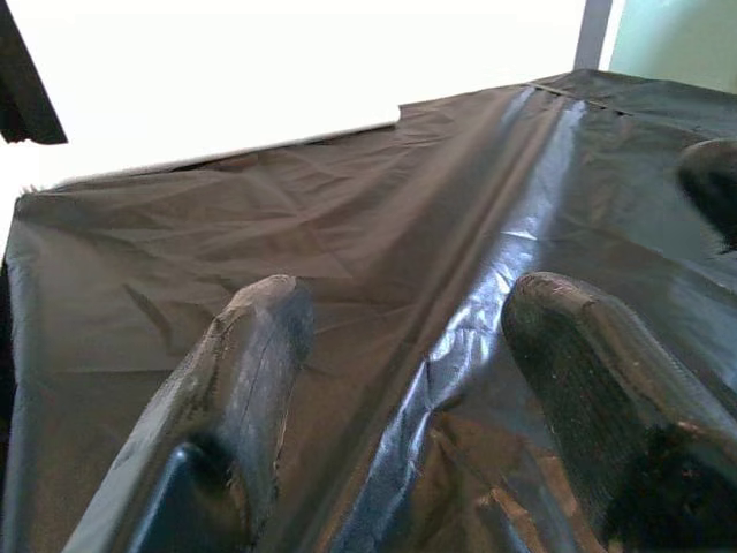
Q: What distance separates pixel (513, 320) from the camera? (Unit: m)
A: As far as I can tell, pixel (513, 320) is 0.101 m from the camera.
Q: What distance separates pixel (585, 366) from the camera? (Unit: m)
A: As far as I can tell, pixel (585, 366) is 0.071 m from the camera.
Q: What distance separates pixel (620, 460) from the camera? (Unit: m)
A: As far as I can tell, pixel (620, 460) is 0.065 m from the camera.
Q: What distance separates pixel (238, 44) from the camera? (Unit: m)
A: As far as I can tell, pixel (238, 44) is 0.595 m from the camera.
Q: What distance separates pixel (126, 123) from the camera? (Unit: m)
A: As far as I can tell, pixel (126, 123) is 0.575 m from the camera.
